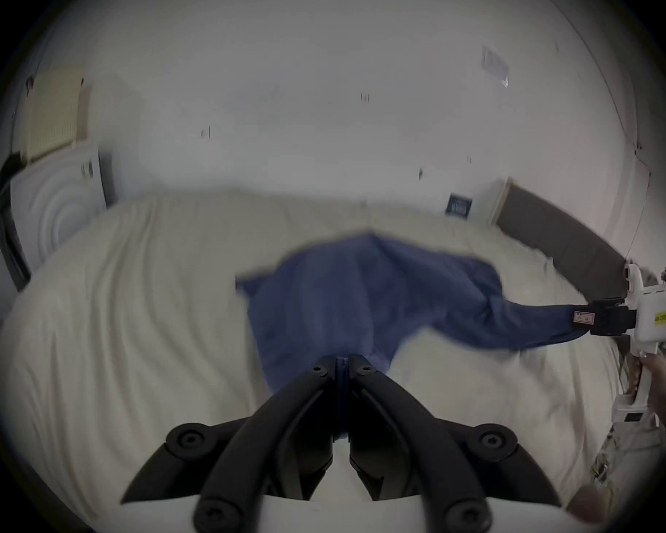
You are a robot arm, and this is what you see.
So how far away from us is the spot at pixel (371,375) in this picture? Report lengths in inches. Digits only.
3.3
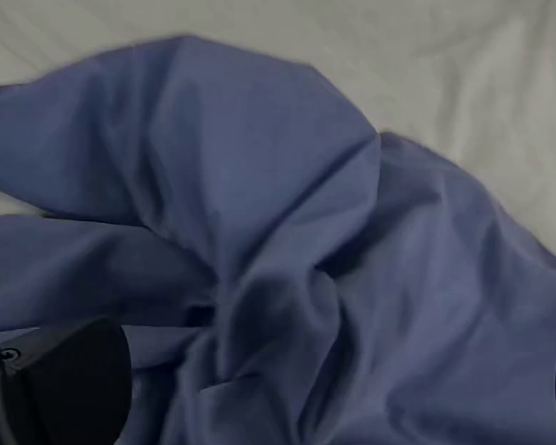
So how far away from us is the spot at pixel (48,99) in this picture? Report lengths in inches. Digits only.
7.8
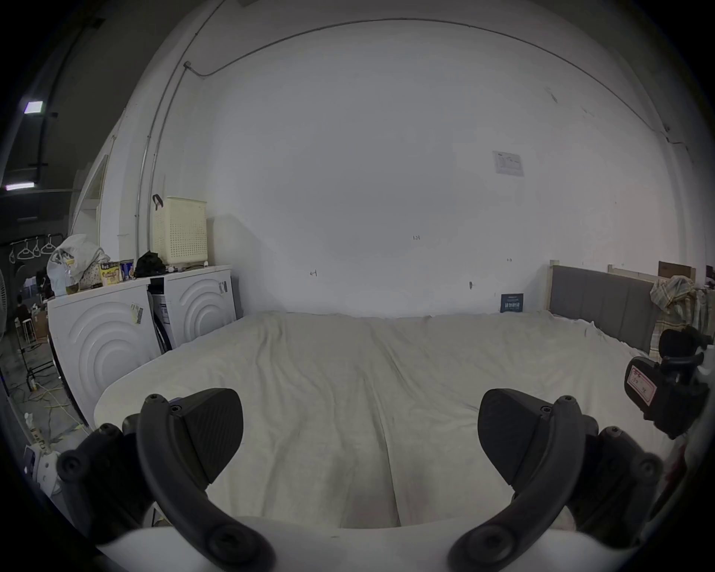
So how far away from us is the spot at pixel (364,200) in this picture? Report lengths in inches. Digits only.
46.9
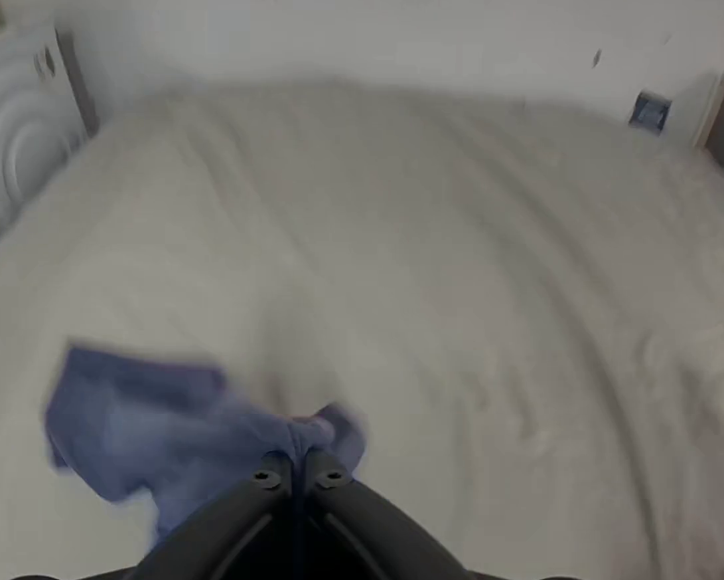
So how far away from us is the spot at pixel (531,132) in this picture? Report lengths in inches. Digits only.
32.1
